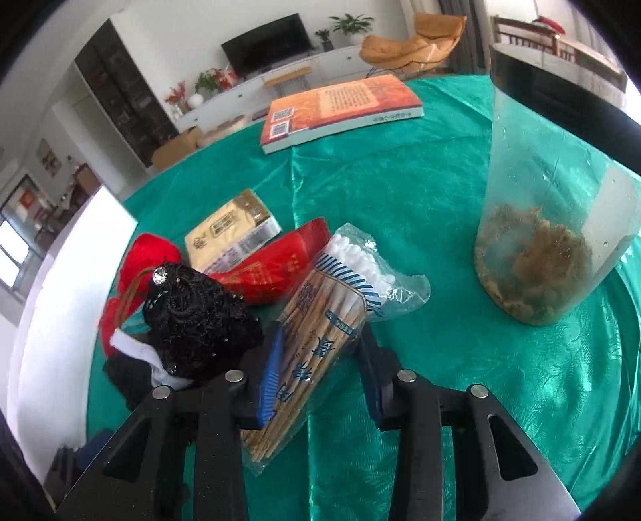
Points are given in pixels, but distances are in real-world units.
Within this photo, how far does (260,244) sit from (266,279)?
46 mm

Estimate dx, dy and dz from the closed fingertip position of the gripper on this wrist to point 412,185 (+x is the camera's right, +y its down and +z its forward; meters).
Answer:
(0.074, -0.099, 0.048)

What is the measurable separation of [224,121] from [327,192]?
9.146 feet

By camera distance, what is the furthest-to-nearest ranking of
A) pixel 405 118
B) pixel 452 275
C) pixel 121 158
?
1. pixel 121 158
2. pixel 405 118
3. pixel 452 275

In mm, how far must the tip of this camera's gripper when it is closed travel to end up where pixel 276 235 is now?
90

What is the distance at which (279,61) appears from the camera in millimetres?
1915

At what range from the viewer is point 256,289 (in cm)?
14.3

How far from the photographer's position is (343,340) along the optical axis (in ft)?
0.33

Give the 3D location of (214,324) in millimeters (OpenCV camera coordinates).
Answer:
(-48, 28, 106)

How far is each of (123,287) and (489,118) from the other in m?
0.41

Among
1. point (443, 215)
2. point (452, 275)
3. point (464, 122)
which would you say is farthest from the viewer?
point (464, 122)

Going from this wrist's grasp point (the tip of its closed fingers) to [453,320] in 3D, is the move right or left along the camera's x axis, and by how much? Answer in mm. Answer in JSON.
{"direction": "right", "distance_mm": 70}

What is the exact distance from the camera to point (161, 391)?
6.3cm

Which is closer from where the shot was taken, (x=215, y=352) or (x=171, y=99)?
(x=215, y=352)

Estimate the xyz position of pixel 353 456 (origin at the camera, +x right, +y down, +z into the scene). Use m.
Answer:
(0.017, 0.090, 0.091)

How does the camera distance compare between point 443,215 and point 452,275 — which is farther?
point 443,215

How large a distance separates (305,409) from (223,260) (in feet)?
0.39

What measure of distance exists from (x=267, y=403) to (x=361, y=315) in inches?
2.10

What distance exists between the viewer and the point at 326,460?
93mm

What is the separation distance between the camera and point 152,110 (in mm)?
2037

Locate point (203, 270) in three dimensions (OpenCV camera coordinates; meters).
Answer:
(-0.082, 0.004, 0.166)

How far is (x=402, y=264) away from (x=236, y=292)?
0.334 feet

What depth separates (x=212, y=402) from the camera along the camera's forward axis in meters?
0.06

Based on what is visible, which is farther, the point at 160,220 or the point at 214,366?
the point at 160,220

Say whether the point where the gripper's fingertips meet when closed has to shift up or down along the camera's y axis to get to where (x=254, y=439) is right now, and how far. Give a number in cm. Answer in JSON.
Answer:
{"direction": "down", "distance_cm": 4.7}

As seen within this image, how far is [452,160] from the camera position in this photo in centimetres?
18.0

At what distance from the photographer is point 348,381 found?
4.51 inches
